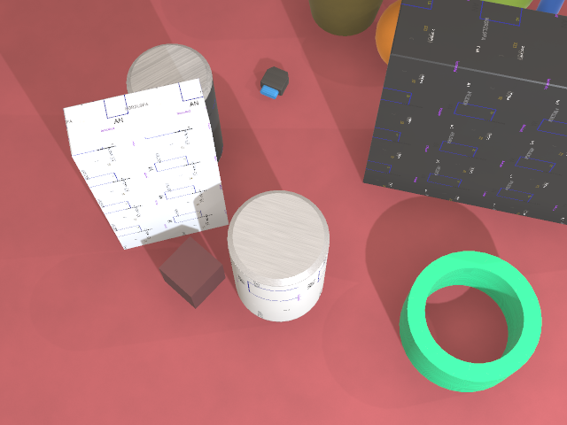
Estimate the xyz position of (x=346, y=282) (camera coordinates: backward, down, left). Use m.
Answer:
(-0.683, 0.059, -0.053)

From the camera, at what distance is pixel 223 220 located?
2.262 feet

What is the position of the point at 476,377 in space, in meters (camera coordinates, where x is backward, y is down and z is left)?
(-0.605, 0.124, -0.144)

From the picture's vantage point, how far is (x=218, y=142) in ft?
2.280

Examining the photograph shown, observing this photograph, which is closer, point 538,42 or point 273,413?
point 538,42

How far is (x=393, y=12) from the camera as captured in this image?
71.3 centimetres

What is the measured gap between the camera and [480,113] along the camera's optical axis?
567mm

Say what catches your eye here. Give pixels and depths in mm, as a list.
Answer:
- box (150, 162): 559 mm

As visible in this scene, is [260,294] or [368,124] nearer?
[260,294]

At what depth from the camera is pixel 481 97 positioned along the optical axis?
54.8 cm

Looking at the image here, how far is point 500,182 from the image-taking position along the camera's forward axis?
65.7 cm

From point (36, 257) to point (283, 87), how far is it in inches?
10.43

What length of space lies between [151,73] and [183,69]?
2.4 cm

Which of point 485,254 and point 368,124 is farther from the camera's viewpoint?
point 368,124

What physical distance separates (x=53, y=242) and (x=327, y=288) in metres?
0.239

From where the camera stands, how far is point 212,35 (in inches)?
30.51

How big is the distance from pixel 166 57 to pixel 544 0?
1.181 ft

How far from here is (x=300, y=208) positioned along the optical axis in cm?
58.9
